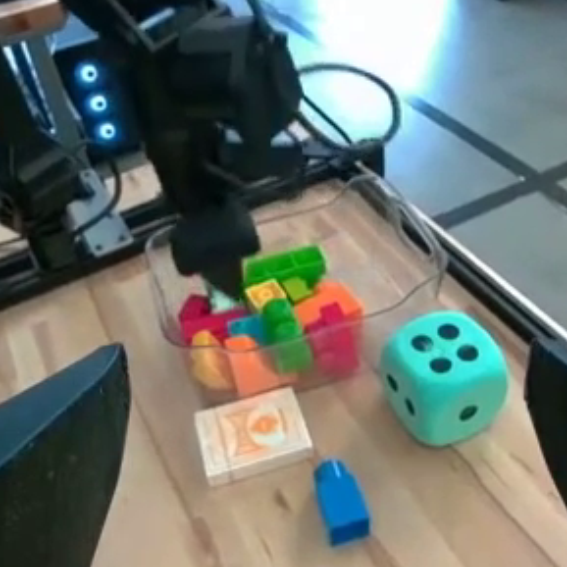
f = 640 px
Could you tell me how far apart the blue block at (340, 501) and the light-blue block at (446, 371) really are (cm)?
About 13.0 centimeters apart.
How wide must the gripper open to fit around the light-blue block at (446, 371) (cm)?
Close to 10.2 centimeters.
distance from camera to the blue block at (340, 501) (cm)?
Around 48.0 centimeters.
